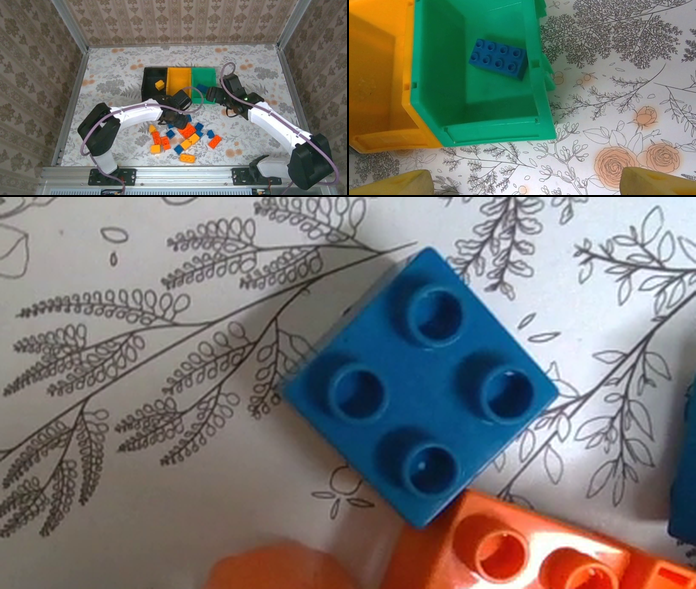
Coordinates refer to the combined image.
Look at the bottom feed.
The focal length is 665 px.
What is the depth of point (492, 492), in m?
0.12
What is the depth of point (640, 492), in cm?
12.7
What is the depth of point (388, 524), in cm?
12.5
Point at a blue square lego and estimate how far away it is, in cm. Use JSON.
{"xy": [421, 387], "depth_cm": 10.1}
